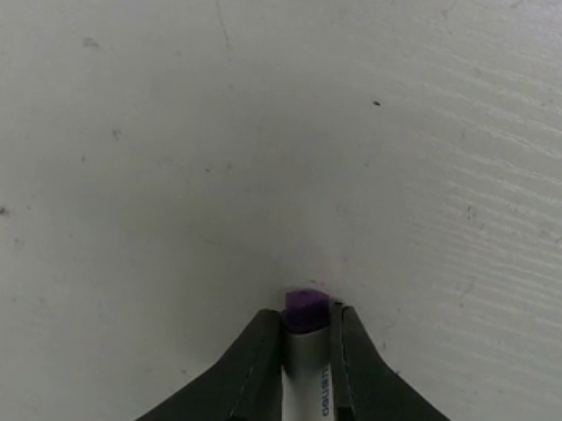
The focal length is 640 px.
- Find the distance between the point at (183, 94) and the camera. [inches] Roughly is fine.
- ~6 inches.
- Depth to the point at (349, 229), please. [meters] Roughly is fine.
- ~0.14 meters.
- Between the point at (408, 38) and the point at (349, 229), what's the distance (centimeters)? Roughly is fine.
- ~4 centimeters.
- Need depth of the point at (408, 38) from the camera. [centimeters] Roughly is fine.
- ~13 centimeters.
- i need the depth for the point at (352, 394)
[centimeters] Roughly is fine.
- ~9 centimeters.
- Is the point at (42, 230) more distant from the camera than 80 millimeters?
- Yes.
